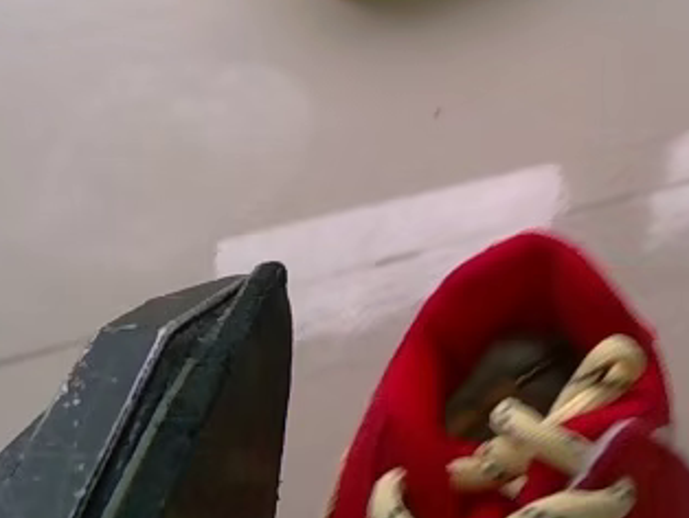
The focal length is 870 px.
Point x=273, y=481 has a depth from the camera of 9 cm.
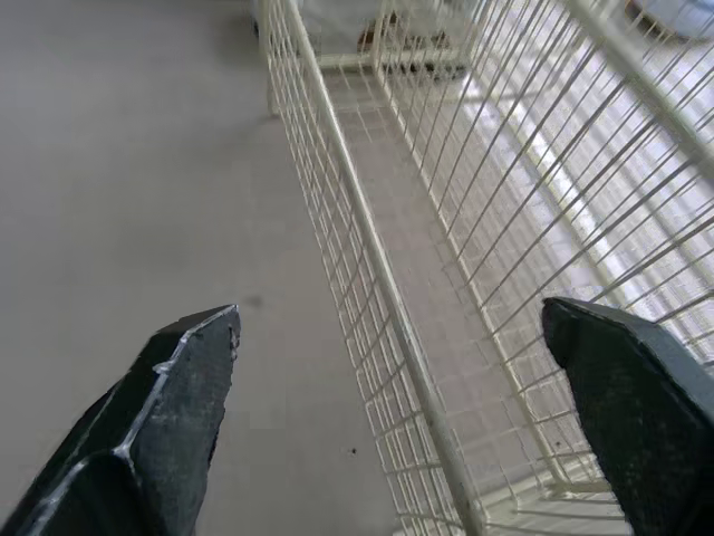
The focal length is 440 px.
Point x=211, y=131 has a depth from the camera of 28 cm.
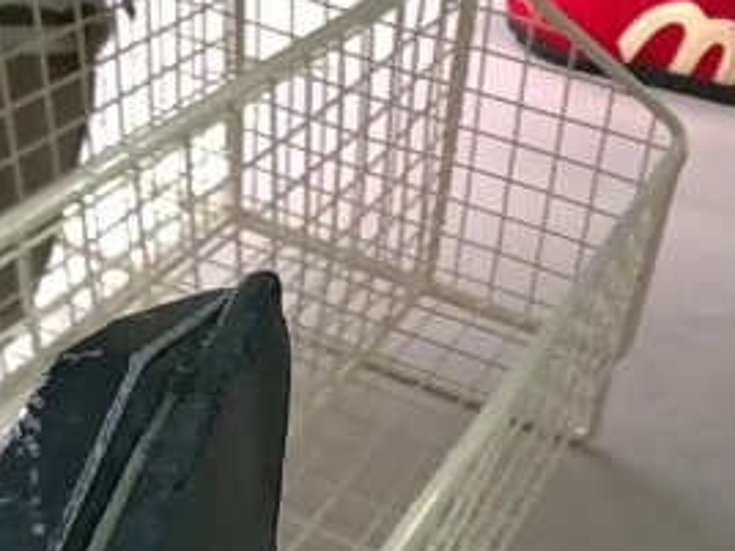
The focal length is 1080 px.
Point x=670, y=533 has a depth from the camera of 31 cm.
